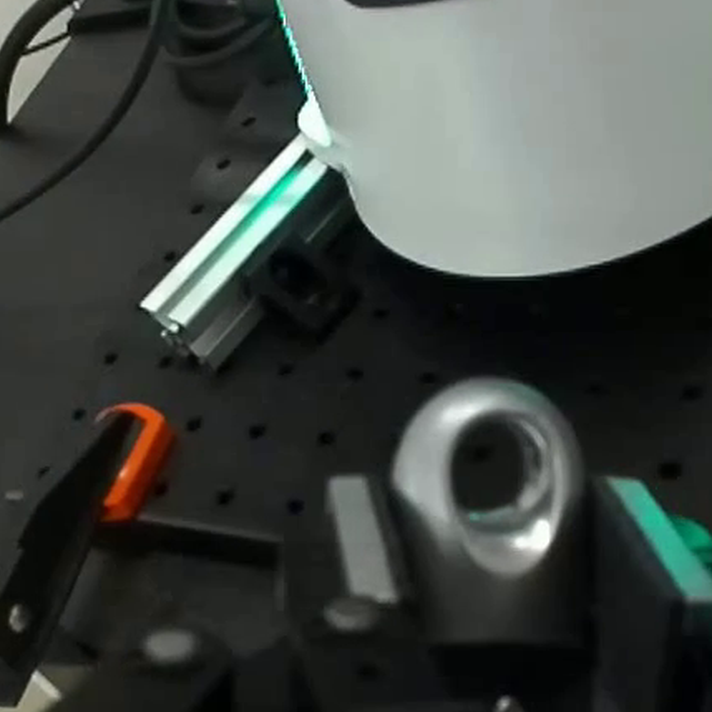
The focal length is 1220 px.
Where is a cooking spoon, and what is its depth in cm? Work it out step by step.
Position in the image: (508, 608)
Edge pixels: (490, 377), (490, 644)
Apparent size = 644 - 377 = 267 px
True size ≈ 3.7 cm
Depth = focal length * true size / apparent size = 1220 * 3.7 / 267 = 16.9 cm
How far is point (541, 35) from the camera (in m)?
0.291
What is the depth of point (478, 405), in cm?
16.6
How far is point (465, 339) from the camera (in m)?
0.373
